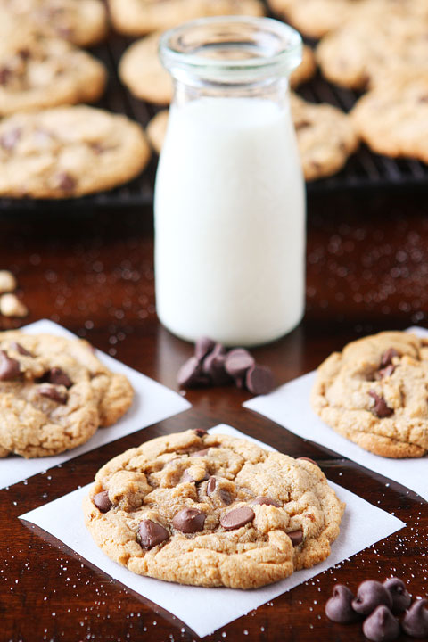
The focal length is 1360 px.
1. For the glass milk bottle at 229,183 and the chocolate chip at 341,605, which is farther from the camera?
Farther: the glass milk bottle
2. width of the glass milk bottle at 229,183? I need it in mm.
That'd be about 61 mm.
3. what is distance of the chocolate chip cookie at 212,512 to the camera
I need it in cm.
Roughly 48.5 cm from the viewpoint.
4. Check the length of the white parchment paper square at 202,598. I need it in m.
About 0.134 m.
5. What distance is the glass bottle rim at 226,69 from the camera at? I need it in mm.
Roughly 539 mm.
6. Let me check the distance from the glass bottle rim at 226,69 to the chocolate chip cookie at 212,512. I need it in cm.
Somewhere around 17.6 cm.
